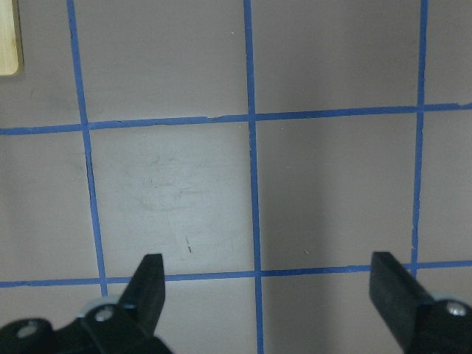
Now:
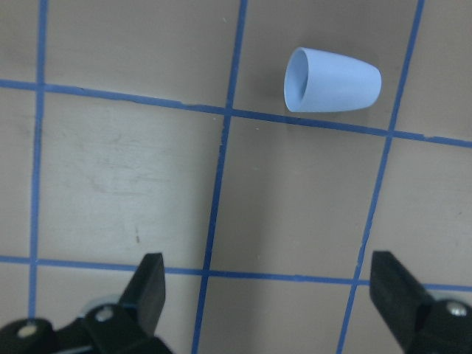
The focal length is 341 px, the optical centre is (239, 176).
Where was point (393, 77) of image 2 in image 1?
[412, 51]
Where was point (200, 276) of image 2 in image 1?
[253, 278]
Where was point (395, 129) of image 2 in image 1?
[425, 103]
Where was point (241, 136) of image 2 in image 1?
[268, 138]
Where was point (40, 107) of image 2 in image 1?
[88, 144]
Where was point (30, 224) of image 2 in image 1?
[95, 248]
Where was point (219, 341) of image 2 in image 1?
[281, 340]
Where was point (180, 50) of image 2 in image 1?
[198, 70]
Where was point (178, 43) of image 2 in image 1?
[196, 64]
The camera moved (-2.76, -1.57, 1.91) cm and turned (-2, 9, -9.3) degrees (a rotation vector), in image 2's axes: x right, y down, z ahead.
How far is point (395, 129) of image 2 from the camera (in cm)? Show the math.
Same point in image 1: (425, 103)
Lens distortion: small
With the camera's turn undone = (425, 103) rotated by (2, -9, 9.3) degrees = (371, 121)
Disparity in x = 371 - 395 = -24 px
Pixels from centre = 371 - 239 = 132 px
Depth = (focal length · move right - pixels from centre · move ahead) / disparity = (341 · (-2.76) - 132 · 1.91) / (-24) = (-941.16 - 252.12) / (-24) = -1193.28 / (-24) = 49.7 cm
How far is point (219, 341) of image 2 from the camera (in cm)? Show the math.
Same point in image 1: (281, 340)
Lens distortion: small
With the camera's turn undone = (281, 340) rotated by (2, -9, 9.3) degrees = (202, 326)
Disparity in x = 202 - 219 = -17 px
Pixels from centre = 202 - 239 = -37 px
Depth = (focal length · move right - pixels from centre · move ahead) / disparity = (341 · (-2.76) - (-37) · 1.91) / (-17) = (-941.16 - (-70.67)) / (-17) = -870.49 / (-17) = 51.2 cm
